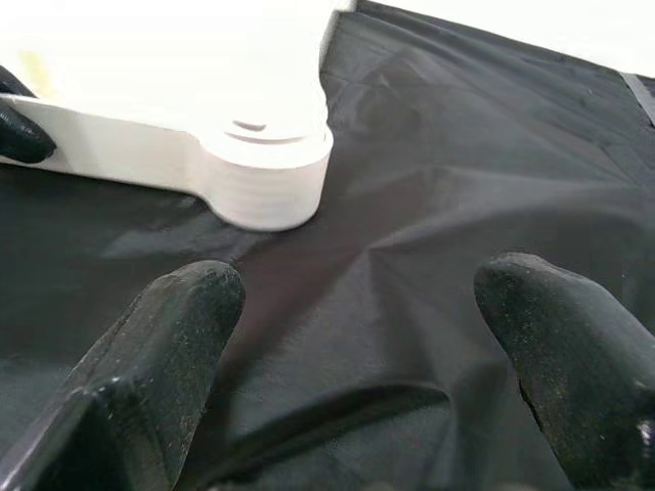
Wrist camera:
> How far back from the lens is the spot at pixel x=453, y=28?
Somewhere near 51.5 cm.
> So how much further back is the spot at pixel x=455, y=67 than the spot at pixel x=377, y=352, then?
The spot at pixel x=455, y=67 is 28.0 cm farther back.
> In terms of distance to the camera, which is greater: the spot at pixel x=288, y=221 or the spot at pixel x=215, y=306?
Probably the spot at pixel x=288, y=221.
